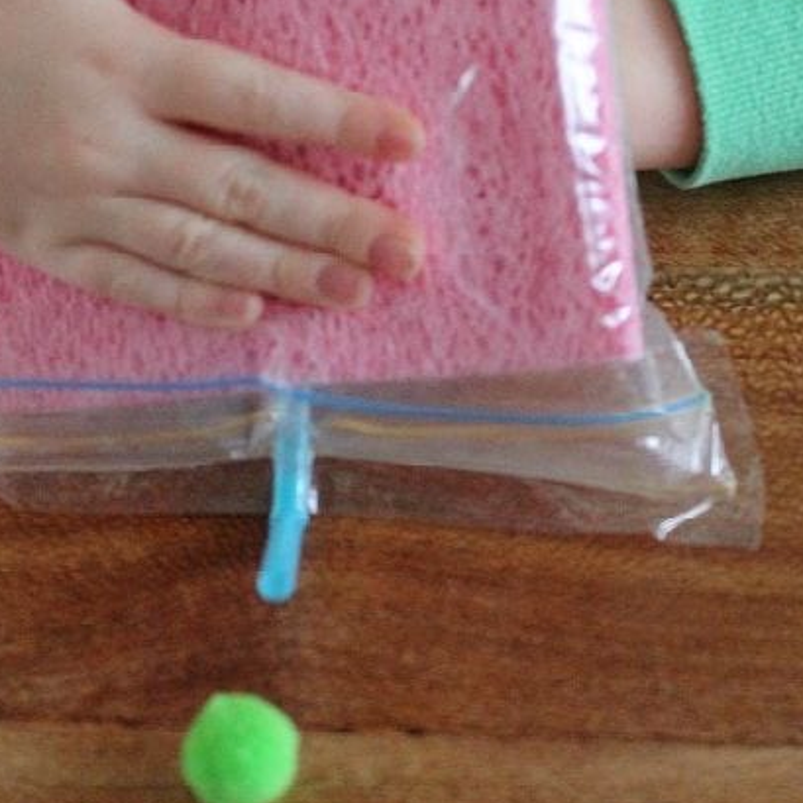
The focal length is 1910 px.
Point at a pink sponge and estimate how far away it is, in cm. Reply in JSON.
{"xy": [438, 50], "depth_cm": 40.2}
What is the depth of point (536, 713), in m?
0.364
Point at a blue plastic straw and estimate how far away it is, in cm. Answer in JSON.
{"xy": [287, 501], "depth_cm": 40.4}
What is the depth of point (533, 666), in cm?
37.3
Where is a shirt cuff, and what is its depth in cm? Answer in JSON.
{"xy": [766, 57], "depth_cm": 48.9}
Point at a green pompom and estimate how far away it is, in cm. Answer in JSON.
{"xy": [240, 754], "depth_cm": 34.7}
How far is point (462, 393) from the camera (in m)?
0.418
